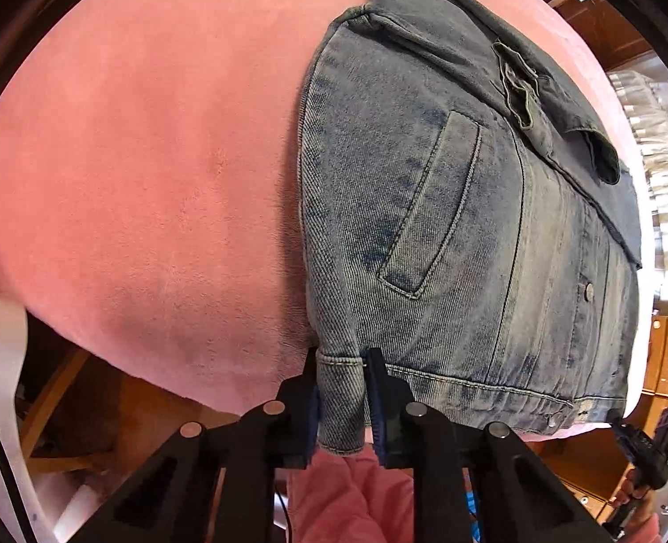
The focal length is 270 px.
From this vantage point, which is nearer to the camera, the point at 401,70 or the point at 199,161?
the point at 199,161

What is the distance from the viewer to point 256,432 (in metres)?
0.064

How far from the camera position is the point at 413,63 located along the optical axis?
141 mm

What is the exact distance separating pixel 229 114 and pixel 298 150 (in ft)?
0.144

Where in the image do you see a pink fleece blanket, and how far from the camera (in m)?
(142, 188), 0.105 m

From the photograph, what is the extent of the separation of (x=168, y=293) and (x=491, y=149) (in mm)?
201

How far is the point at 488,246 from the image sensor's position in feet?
0.452

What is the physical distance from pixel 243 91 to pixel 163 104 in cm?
4.6

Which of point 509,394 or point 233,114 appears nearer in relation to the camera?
point 233,114

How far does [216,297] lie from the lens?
0.368 ft

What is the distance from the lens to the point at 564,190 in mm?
167

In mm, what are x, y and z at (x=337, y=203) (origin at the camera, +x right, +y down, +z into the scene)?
(2, -31, 121)

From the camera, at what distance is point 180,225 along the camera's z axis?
110mm

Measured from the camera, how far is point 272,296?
11.6 centimetres

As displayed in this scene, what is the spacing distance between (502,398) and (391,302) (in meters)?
0.108

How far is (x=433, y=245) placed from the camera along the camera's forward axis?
129 mm

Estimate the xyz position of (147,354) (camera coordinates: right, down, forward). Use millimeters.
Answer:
(-93, 39, 108)

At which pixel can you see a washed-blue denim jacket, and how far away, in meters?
[452,254], 0.131 meters
